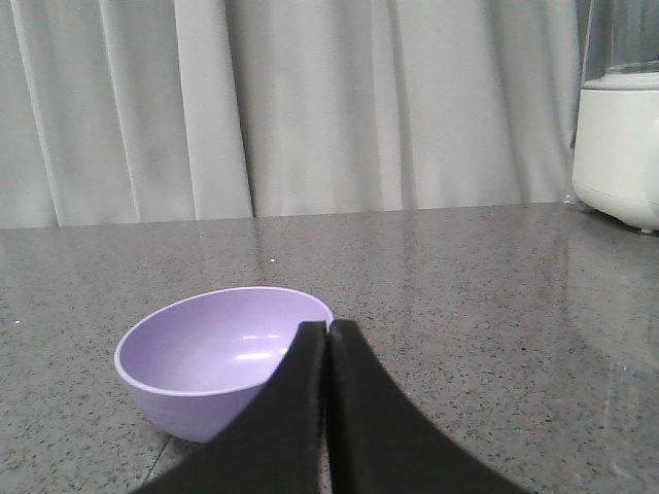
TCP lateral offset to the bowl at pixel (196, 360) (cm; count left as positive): +9.0
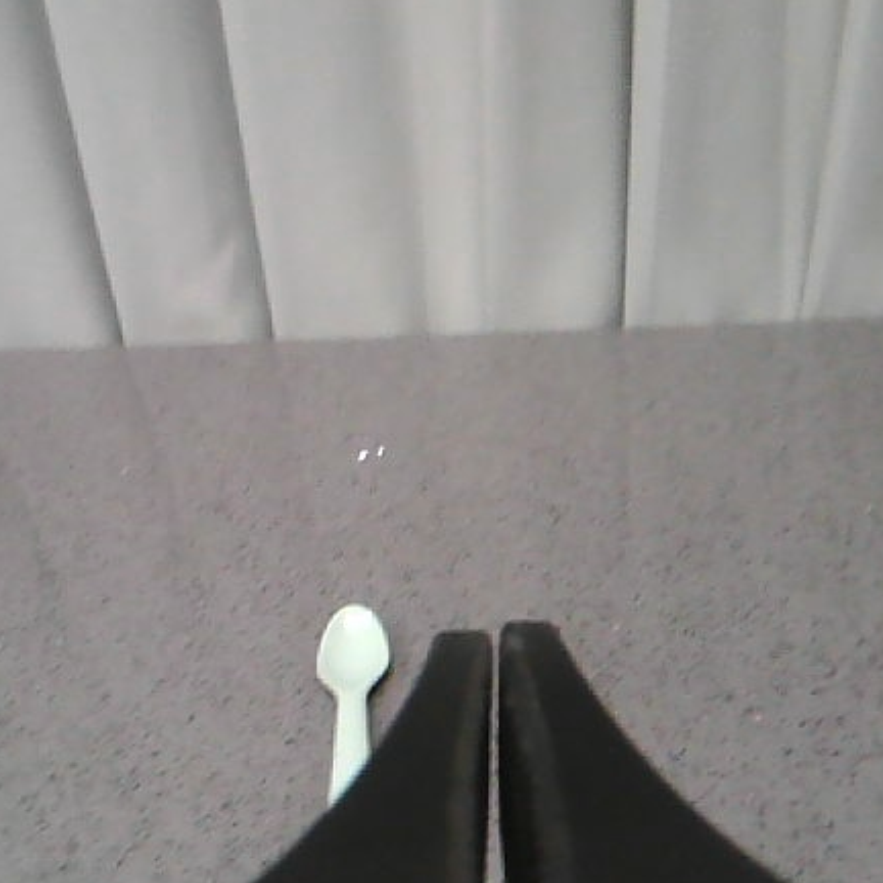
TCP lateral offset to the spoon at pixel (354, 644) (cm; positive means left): +5.7
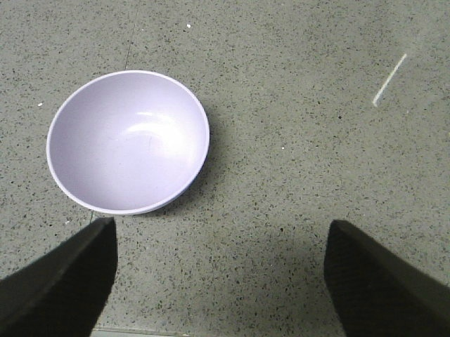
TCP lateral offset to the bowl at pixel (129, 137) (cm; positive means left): +9.0
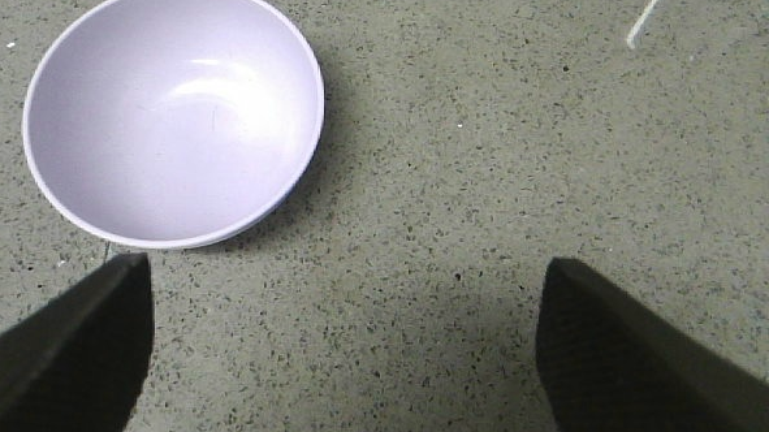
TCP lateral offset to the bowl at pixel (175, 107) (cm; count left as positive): +8.9
